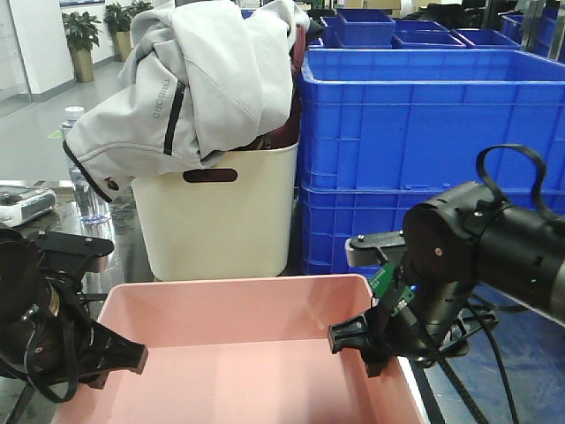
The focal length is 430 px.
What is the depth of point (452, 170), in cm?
63.9
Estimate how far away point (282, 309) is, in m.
0.57
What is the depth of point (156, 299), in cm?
55.6
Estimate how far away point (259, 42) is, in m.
0.56
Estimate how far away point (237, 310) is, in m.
0.57
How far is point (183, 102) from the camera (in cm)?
48.8
